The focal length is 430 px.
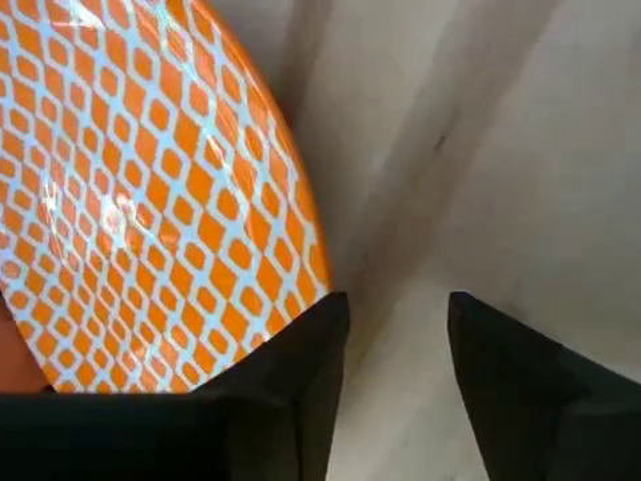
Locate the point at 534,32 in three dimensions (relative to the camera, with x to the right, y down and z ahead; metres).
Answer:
(0.038, -0.037, 0.074)

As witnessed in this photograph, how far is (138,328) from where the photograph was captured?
16.5 centimetres

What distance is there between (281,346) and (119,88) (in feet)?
0.34

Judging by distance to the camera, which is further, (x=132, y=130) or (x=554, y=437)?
(x=132, y=130)

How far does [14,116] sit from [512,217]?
6.79 inches

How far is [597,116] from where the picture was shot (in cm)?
7.2

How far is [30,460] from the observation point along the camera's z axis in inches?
1.42

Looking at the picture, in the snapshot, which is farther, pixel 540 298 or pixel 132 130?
pixel 132 130

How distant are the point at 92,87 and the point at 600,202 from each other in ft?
0.48

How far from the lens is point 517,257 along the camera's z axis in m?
0.09

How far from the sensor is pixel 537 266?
84 millimetres

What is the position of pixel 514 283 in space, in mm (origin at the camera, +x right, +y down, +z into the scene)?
(41, 9, 87)

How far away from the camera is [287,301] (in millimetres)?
118

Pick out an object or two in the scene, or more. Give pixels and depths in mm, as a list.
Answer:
- plate (134,201): 147 mm

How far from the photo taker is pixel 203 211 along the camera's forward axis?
0.13 m

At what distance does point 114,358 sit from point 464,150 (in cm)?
16.0

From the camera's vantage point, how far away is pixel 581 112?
0.07m
